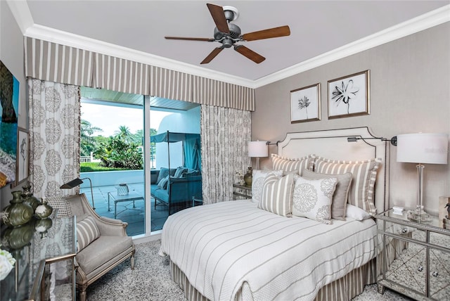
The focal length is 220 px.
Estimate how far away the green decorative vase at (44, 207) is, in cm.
176.2
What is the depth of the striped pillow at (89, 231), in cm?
221.9
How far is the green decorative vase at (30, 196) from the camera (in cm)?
176.9
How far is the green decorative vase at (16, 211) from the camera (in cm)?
156.8
